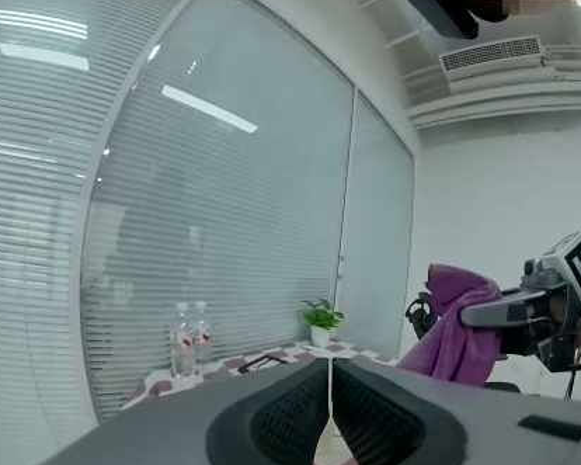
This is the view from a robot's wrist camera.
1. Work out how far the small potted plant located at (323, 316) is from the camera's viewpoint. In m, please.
0.92 m.
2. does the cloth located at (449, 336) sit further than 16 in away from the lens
No.
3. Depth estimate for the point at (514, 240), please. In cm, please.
118 cm.
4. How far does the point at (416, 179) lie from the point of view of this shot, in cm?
198 cm.
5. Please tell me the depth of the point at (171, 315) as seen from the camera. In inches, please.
25 in.
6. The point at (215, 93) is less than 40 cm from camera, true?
No.
